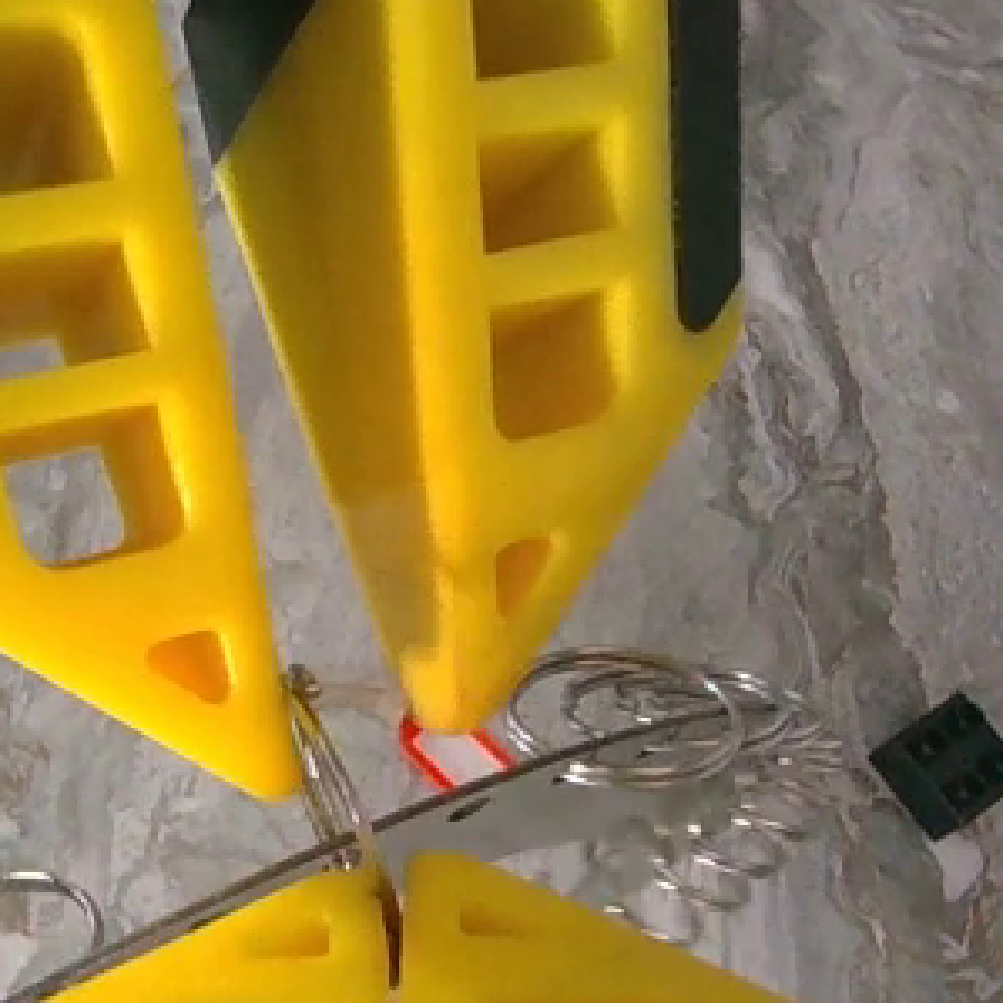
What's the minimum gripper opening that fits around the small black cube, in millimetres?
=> 37mm
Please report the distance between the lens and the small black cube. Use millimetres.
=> 394mm
